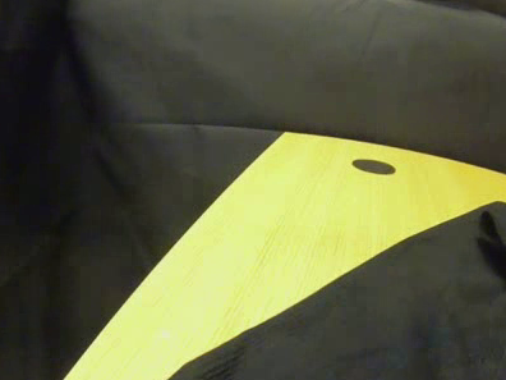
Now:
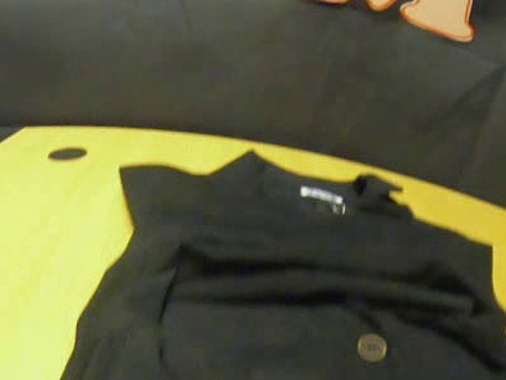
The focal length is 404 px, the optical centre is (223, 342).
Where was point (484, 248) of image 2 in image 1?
out of view
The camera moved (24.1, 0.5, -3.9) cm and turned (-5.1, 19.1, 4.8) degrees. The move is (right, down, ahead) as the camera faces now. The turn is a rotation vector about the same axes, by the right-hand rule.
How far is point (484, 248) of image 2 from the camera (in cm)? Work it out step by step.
Match in image 1: out of view, so can't triangulate
Depth ~ 34.8 cm
